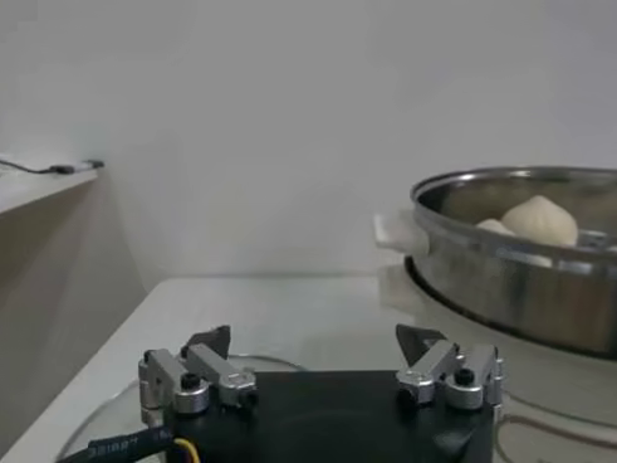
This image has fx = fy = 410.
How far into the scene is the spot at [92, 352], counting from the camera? 0.826 metres
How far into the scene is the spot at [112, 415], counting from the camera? 0.428 metres
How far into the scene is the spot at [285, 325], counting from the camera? 0.594 metres
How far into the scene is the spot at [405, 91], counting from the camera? 0.644 metres
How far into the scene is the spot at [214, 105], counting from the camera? 0.670 metres
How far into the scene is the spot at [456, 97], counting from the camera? 0.642 metres
